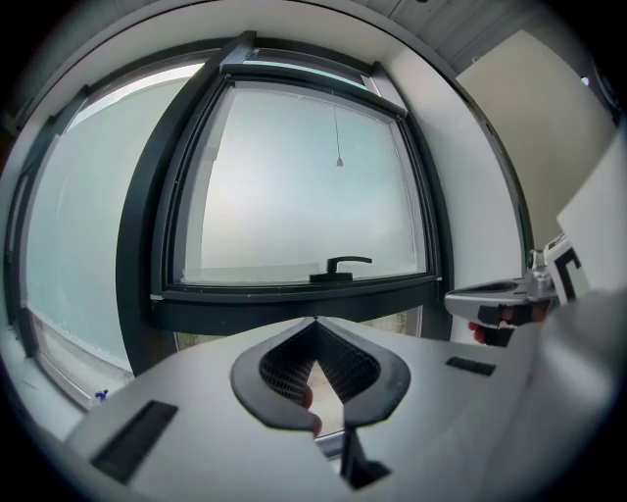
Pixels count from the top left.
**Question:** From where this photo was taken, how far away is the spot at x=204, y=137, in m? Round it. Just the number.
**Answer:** 0.31

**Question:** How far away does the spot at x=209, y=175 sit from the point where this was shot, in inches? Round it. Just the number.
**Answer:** 13

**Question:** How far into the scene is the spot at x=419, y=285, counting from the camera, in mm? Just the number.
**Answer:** 427

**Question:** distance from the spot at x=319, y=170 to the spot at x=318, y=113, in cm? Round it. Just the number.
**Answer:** 30

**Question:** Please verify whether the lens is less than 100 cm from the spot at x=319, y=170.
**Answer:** yes

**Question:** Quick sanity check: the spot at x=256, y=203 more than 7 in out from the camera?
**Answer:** yes

